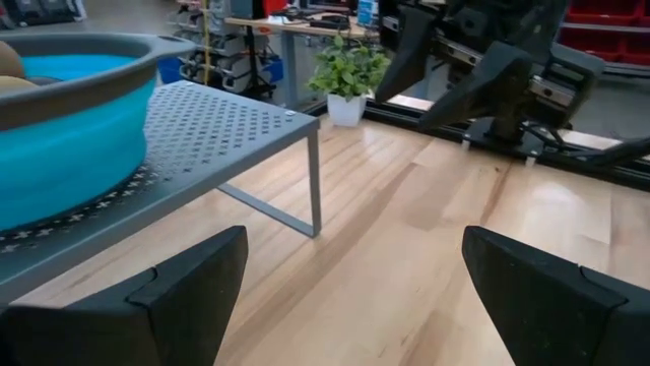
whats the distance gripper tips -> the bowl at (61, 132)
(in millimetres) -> About 152 millimetres
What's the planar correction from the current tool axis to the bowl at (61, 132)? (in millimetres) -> Left 138 millimetres and up 26 millimetres
